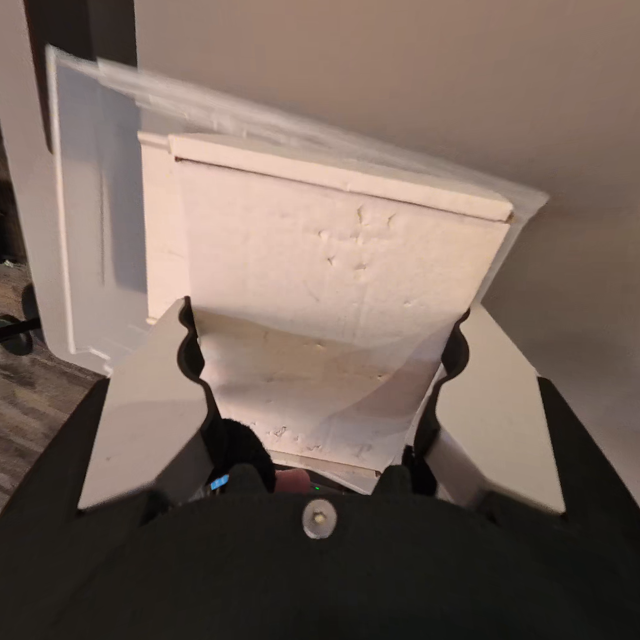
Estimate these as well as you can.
- depth of pixel x=397, y=86: 21.0 cm
- depth of pixel x=382, y=167: 11.2 cm
- depth of pixel x=492, y=224: 8.8 cm
- depth of pixel x=357, y=350: 11.8 cm
- depth of pixel x=511, y=12: 18.1 cm
- depth of pixel x=316, y=381: 12.9 cm
- pixel x=446, y=47 camera distance: 19.5 cm
- Euclidean pixel x=446, y=47–pixel x=397, y=86: 3.6 cm
